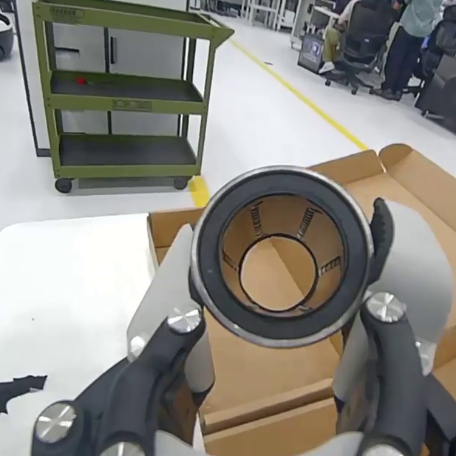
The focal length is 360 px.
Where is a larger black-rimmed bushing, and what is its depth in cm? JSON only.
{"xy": [278, 181], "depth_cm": 9.9}
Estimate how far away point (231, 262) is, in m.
0.106
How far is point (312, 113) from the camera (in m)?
2.949
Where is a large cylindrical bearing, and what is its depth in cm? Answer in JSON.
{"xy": [295, 216], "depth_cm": 11.0}
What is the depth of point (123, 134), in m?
1.787
